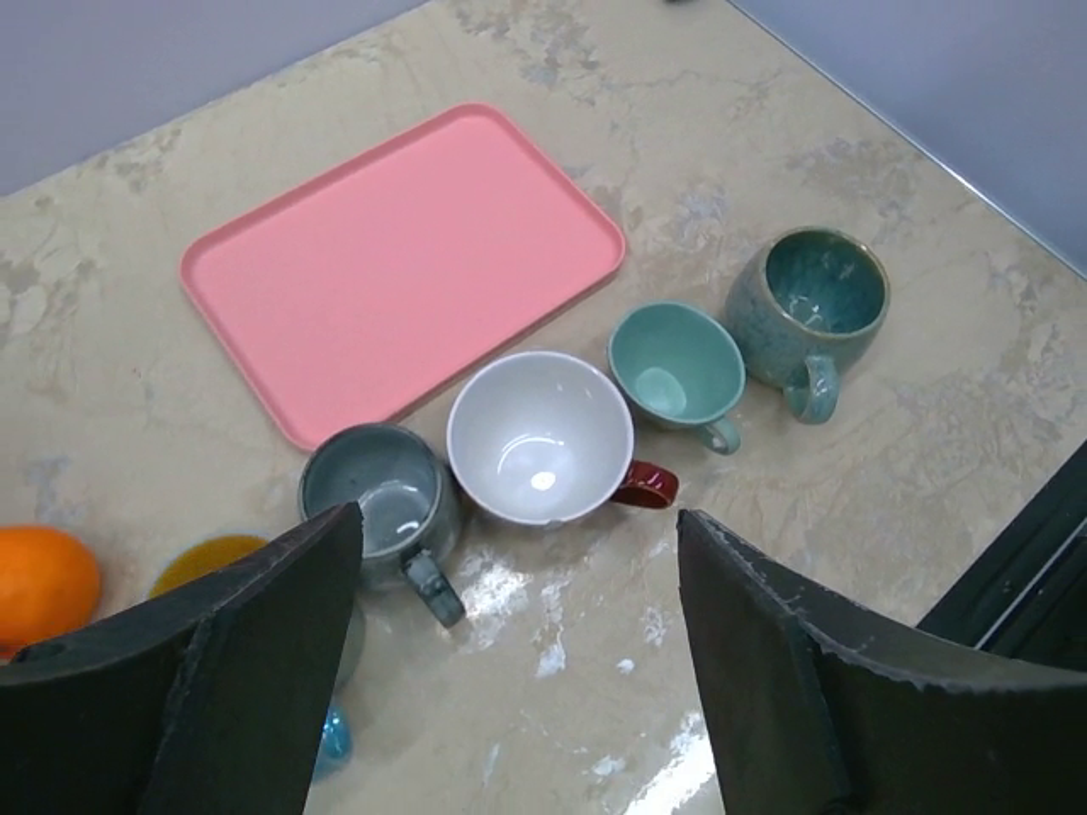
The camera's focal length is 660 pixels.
If we want the dark green mug @ (811, 297) and the orange @ (43, 583) less likely to touch, which way should the orange @ (43, 583) be nudged sideways in the picture, left or right?
left
Picture this frame reflected across its horizontal center line. On which side of the small light green mug @ (678, 360), left or right, does the orange @ (43, 583) land?
left
Which direction, right or left as seen in the image, should the grey mug @ (377, 493) be nudged to get it closer to the small light green mug @ (678, 360)?
right
If this image were shown on a transparent display and viewed from its front, is the dark green mug @ (811, 297) to the left or right of the grey mug @ (377, 493)?
right
